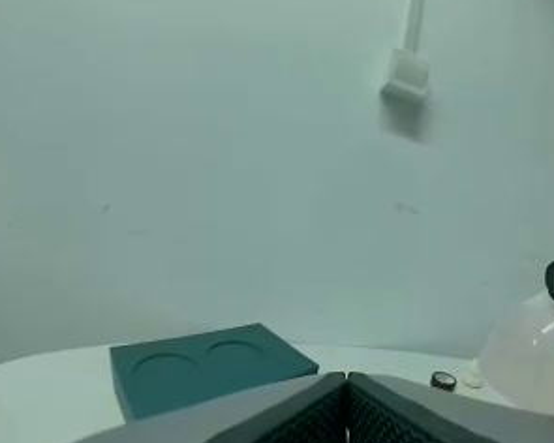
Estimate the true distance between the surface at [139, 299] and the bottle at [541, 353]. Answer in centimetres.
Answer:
62.6 centimetres
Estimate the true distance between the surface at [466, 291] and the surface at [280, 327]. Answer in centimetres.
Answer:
45.2 centimetres
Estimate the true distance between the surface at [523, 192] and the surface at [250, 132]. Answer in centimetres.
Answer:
68.1 centimetres
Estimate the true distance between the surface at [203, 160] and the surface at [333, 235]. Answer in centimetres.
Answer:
28.7 centimetres
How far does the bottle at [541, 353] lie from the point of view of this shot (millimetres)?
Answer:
110 millimetres
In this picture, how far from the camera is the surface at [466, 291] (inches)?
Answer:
22.6 inches
